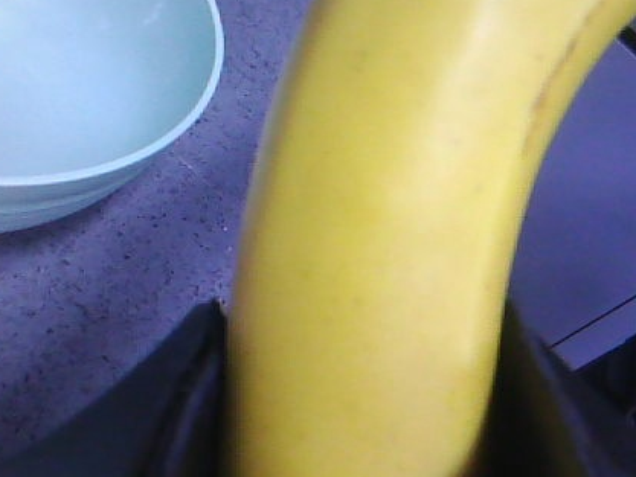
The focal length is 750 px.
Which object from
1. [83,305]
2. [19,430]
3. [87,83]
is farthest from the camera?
[87,83]

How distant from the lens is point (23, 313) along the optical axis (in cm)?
33.1

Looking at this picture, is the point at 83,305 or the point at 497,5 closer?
the point at 497,5

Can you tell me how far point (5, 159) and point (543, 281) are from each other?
39.01 inches

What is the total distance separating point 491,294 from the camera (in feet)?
0.323

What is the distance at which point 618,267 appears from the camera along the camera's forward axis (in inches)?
43.53

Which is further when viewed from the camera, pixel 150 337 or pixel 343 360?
pixel 150 337

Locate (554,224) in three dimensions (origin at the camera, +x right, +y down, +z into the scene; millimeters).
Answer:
(362, -21, 1126)

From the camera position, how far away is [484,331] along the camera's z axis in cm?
9.8

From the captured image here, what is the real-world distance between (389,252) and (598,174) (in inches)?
40.50

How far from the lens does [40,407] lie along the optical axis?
314 millimetres

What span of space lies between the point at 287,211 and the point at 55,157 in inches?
11.51

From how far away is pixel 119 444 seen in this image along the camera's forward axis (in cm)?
8.1

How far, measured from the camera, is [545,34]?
3.61 inches

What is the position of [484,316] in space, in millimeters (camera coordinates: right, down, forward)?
(22, 10, 98)

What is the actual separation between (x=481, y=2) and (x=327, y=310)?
0.042 metres

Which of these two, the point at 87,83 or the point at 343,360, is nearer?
the point at 343,360

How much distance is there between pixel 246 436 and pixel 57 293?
0.262 meters

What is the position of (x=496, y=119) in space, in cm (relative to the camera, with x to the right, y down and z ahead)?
(2.2, -1.5, 9.2)

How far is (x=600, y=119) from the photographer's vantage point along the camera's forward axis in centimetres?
99.2

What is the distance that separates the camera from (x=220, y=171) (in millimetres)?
421

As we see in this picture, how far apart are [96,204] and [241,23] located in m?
0.185

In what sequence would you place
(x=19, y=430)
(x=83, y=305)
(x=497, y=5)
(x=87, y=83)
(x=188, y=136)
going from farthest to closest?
(x=188, y=136), (x=87, y=83), (x=83, y=305), (x=19, y=430), (x=497, y=5)
